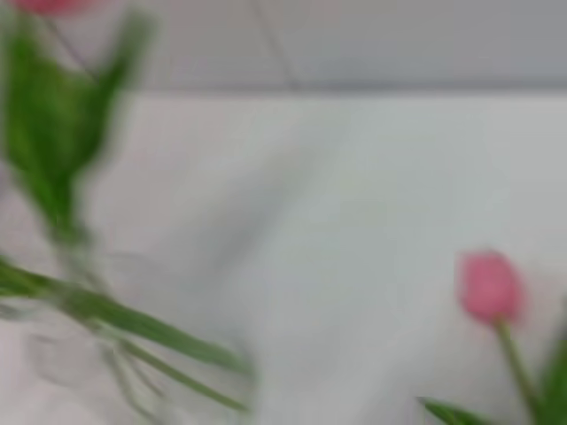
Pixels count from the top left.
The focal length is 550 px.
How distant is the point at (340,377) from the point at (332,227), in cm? 12.7 centimeters
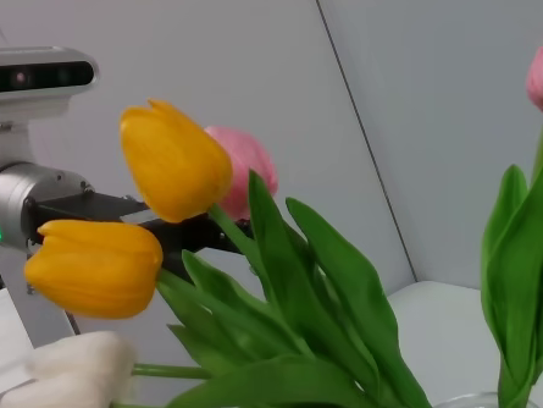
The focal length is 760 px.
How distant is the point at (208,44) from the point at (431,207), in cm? 29.9 centimeters
